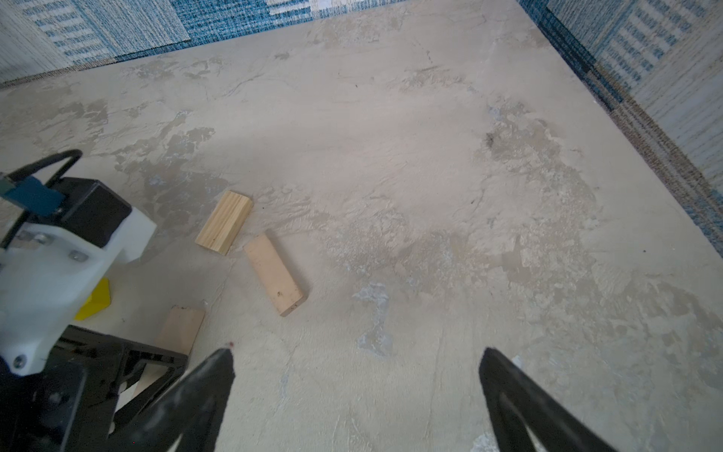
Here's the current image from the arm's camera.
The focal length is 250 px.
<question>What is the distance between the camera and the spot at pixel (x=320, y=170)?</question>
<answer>29.5 cm</answer>
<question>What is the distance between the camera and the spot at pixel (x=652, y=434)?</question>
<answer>18.2 cm</answer>
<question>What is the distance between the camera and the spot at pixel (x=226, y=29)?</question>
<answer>43.6 cm</answer>
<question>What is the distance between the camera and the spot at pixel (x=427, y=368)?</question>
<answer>20.8 cm</answer>
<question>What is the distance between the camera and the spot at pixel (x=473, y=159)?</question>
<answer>28.5 cm</answer>
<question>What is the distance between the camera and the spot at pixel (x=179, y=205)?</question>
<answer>28.9 cm</answer>
